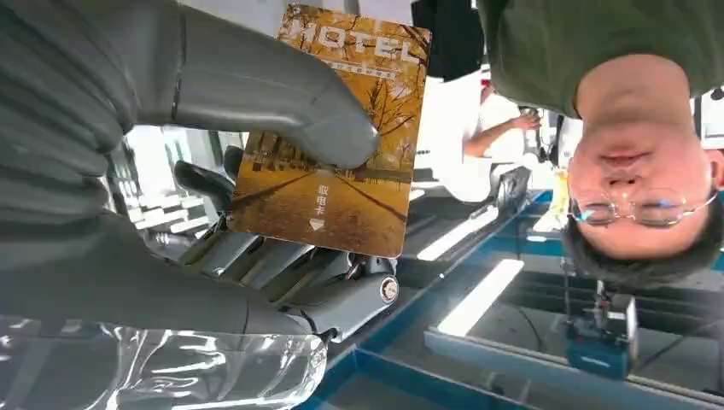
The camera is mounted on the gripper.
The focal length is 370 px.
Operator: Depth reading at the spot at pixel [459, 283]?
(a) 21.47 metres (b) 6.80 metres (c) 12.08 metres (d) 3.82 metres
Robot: d
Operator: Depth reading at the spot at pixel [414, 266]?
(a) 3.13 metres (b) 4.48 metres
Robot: b
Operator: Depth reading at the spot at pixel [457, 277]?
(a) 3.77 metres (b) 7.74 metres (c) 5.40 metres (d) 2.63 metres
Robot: a
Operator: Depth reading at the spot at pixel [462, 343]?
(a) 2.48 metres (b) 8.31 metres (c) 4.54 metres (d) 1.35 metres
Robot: a
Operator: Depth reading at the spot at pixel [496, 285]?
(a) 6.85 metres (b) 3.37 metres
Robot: b
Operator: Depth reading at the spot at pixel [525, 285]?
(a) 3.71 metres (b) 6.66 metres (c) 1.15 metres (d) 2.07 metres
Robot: a
